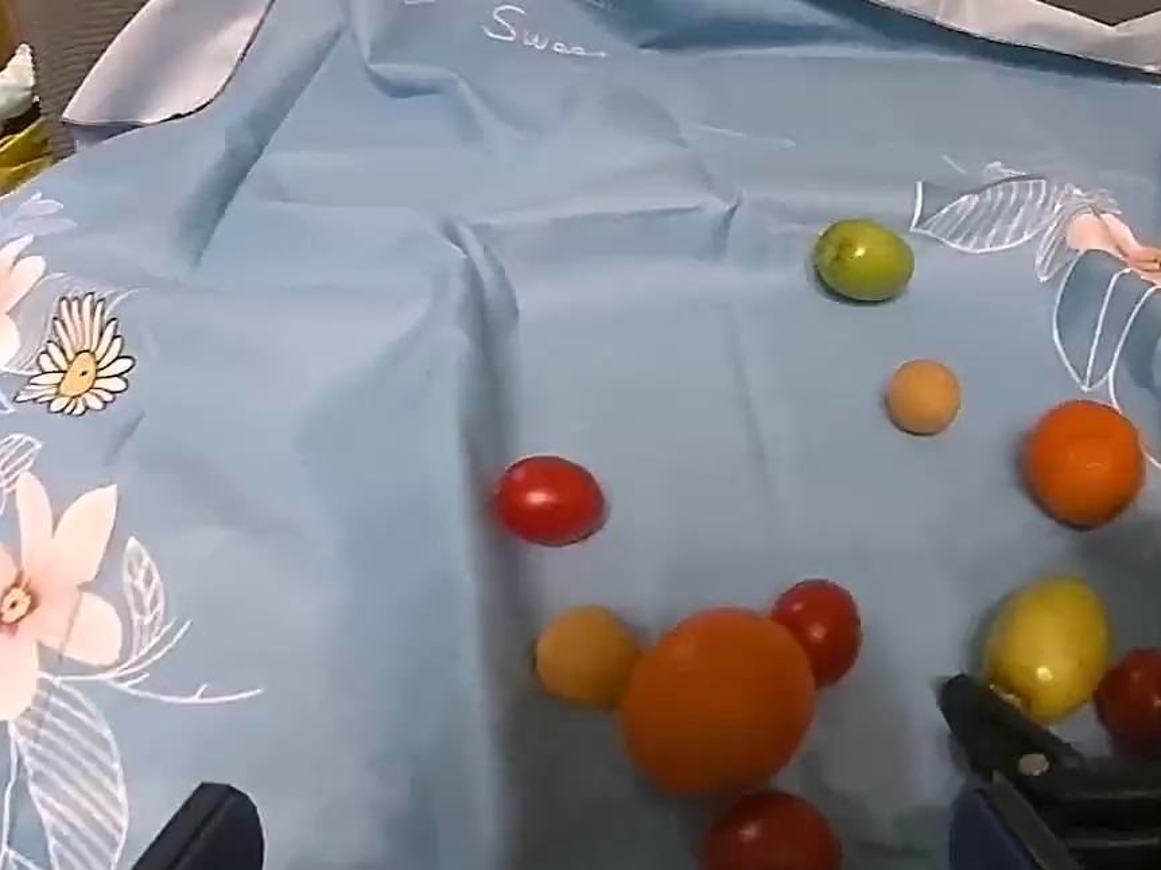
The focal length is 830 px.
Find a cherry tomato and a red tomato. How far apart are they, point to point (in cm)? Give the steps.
Cherry tomato: pixel (773, 858), depth ~ 16.4 cm
Red tomato: pixel (818, 609), depth ~ 20.6 cm
Offset in the image plane ~ 5.3 cm
Depth offset = 20.6 - 16.4 = 4.2 cm
Distance = sqrt(offset in the image plane**2 + depth offset**2) = sqrt(5.3**2 + 4.2**2) = 6.8 cm
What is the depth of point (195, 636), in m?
0.218
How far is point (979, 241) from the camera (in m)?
0.322
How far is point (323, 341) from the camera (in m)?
0.272
